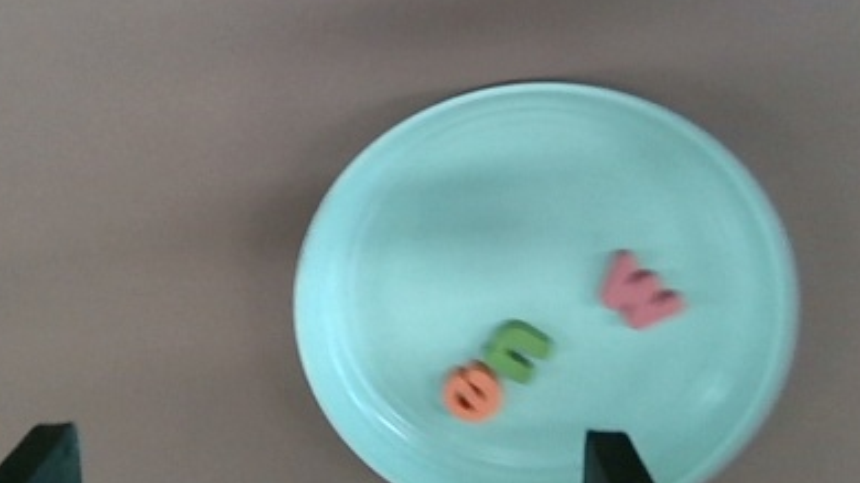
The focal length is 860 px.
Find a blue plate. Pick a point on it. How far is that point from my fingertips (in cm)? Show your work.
Where the fingertips would meet: at (339, 446), depth ≈ 16.4 cm
Blue plate: at (486, 215), depth ≈ 36.0 cm
Forward = object depth − fingertip depth = 36.0 − 16.4 = 19.6 cm
Right of the fingertips ≈ 4.9 cm
Down from the fingertips ≈ -2.6 cm
Distance = √(forward² + right² + down²) = √(19.6² + 4.9² + (-2.6)²) = 20.4 cm
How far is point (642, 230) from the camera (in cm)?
35.4
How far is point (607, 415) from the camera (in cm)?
37.5
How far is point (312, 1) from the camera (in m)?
0.348
